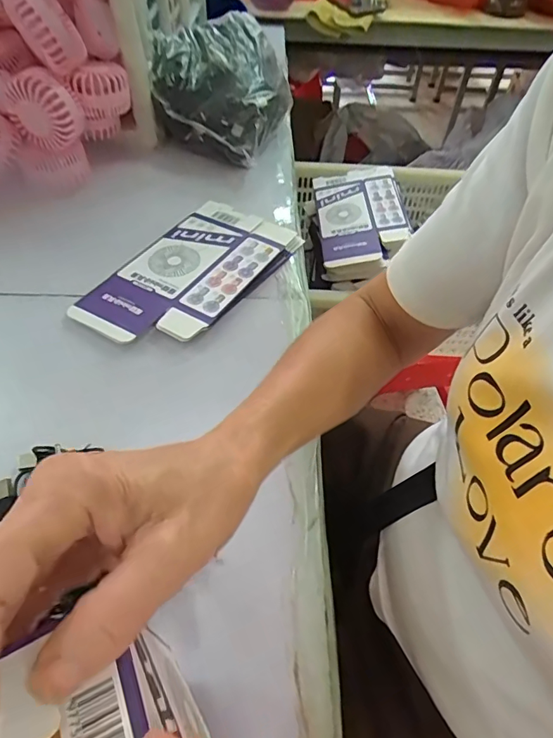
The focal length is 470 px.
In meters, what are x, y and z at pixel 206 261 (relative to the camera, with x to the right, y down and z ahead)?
(-0.070, -0.108, 0.482)

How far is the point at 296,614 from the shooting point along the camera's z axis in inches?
11.74

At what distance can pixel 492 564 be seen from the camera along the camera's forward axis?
9.22 inches

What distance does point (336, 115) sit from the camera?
165.9 cm

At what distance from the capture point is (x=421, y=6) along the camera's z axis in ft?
3.14

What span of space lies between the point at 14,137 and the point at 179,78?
8.13 inches

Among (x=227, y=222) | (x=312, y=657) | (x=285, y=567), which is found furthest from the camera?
(x=227, y=222)

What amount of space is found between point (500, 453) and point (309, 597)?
15.7cm

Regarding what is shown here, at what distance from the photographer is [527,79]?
202.4cm

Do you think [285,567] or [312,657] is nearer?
[312,657]

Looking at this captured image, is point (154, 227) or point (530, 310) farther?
point (154, 227)

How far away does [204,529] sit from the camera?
16.8 centimetres

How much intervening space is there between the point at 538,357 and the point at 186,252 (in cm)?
36.9

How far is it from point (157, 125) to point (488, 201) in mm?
501

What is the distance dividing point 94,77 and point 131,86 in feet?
0.16

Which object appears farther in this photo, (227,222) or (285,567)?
(227,222)

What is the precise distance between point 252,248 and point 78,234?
8.53 inches

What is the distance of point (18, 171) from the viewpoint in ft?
1.69

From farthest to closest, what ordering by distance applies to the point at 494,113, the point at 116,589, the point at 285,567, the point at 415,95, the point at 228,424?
the point at 415,95
the point at 494,113
the point at 285,567
the point at 228,424
the point at 116,589

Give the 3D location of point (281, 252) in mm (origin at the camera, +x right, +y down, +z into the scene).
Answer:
(6, -122, 501)

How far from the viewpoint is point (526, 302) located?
22.7 cm

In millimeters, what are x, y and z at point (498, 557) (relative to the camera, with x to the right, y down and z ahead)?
(111, 94, 229)

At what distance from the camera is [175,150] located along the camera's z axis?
62.4 cm
